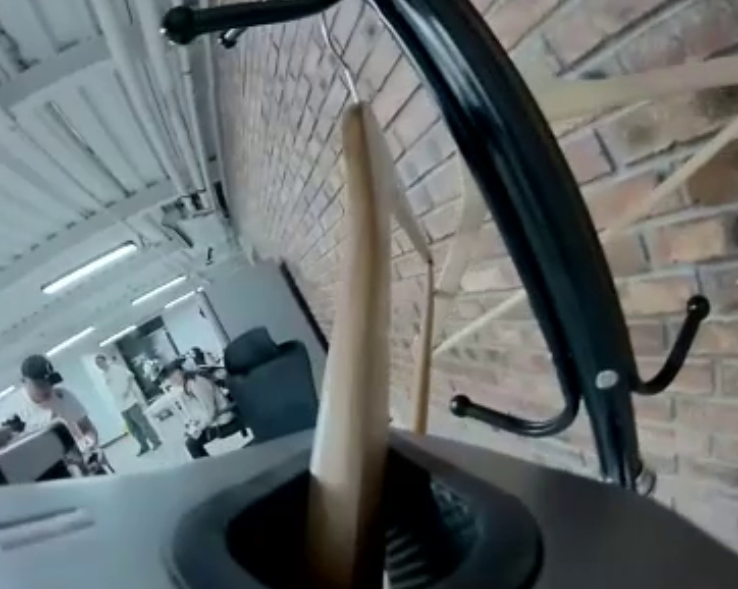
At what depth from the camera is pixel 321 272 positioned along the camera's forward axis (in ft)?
4.381

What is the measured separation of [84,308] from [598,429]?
5203 millimetres

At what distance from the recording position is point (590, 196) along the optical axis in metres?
0.291

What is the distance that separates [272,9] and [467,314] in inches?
22.06

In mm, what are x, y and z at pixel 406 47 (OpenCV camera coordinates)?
(22, -139, 145)

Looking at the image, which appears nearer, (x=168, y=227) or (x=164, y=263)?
(x=168, y=227)

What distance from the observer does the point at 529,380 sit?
0.528 metres

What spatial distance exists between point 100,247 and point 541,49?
14.556 feet

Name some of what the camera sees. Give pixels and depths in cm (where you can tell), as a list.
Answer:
- hanger (357,294)
- rack (502,170): 14.2 cm

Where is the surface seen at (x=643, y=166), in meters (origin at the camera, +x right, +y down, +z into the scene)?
(0.265, -0.121, 0.226)

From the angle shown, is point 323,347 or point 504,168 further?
point 323,347

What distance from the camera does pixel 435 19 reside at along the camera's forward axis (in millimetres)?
123

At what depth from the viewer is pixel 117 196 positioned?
2.453m

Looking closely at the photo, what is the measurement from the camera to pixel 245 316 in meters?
1.828

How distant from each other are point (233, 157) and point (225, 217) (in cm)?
205.5

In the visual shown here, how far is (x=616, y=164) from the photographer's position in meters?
0.249

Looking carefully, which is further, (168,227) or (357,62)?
(168,227)

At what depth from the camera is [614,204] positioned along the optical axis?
271 millimetres
